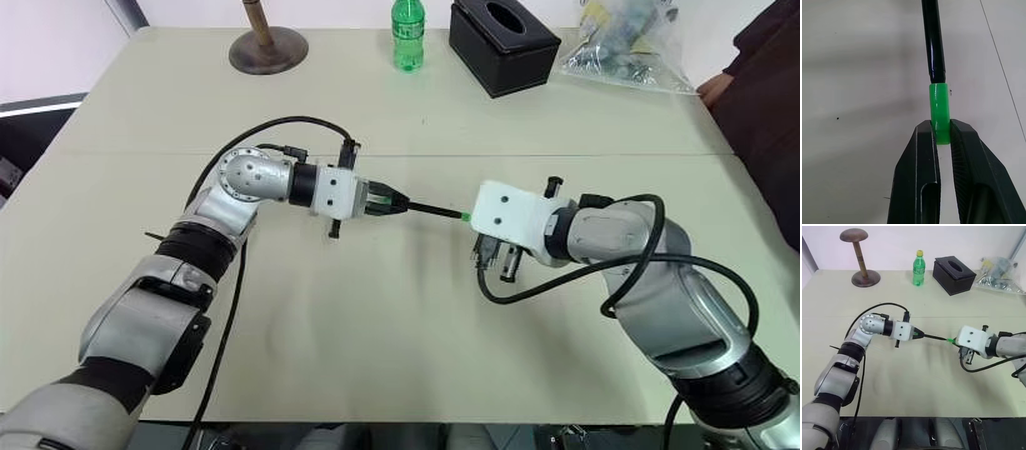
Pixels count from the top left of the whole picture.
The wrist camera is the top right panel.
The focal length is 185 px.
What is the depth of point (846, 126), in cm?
15.7
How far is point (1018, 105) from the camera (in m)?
0.248
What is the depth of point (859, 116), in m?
0.163
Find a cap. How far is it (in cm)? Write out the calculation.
Position in the image: (939, 112)
Endpoints: (938, 83), (942, 144)
Size in pixels = sqrt((942 - 938)^2 + (144 - 83)^2) = 61 px
Actual size ≈ 3.2 cm
Depth = focal length * actual size / size in pixels = 185 * 3.2 / 61 = 9.7 cm
